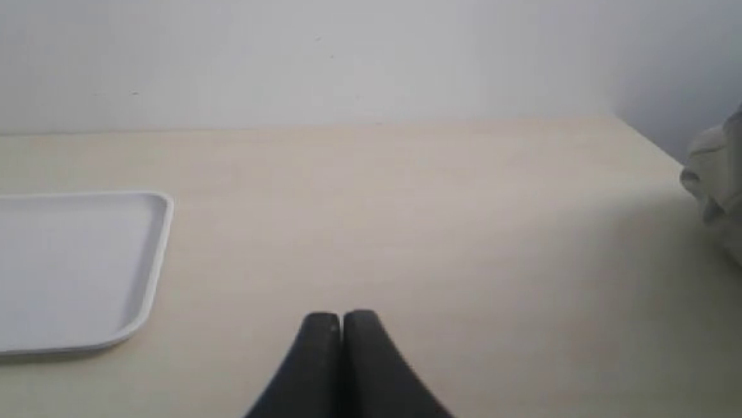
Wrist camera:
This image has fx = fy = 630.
For alignment with the tray near (28,272), is a rightward move of the end effector required?
Answer: no
Give the along-axis distance from the fingertip plane to the tray near (28,272).
Answer: 0.306 m
